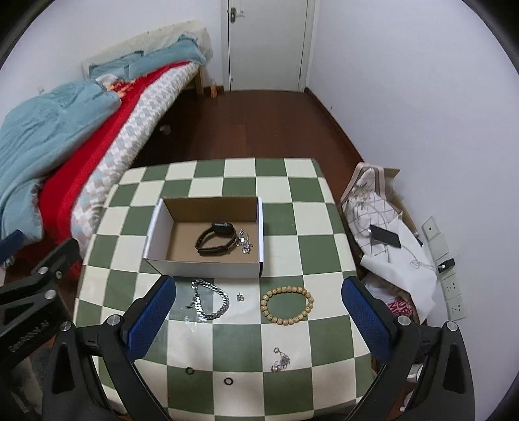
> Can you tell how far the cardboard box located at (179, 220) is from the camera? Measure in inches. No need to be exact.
It's about 15 in away.
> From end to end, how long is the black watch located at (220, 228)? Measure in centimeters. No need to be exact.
That's around 8 cm.
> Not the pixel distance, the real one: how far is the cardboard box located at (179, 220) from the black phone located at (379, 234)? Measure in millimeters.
I'd say 673 mm.
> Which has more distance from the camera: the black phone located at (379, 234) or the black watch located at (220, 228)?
I'd go with the black phone.
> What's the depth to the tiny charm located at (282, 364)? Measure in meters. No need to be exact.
Maybe 0.24 m.
